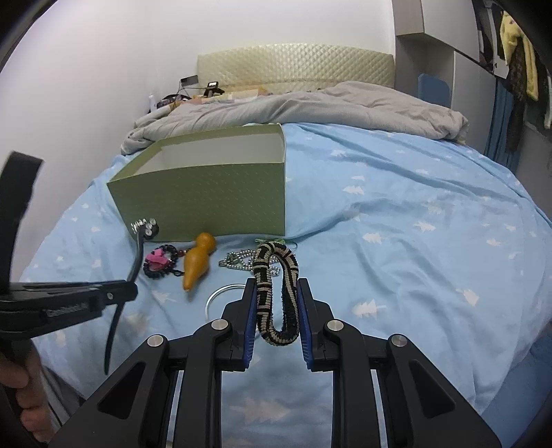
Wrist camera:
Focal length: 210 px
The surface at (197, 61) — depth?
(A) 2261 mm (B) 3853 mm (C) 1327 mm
C
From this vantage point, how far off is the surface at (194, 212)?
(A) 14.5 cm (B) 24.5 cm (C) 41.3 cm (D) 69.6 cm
B
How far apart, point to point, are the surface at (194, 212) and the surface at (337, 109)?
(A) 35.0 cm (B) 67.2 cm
B
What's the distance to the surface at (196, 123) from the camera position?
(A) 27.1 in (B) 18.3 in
A
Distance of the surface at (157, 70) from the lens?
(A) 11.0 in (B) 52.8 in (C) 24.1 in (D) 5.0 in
B
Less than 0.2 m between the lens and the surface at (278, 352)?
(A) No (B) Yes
B
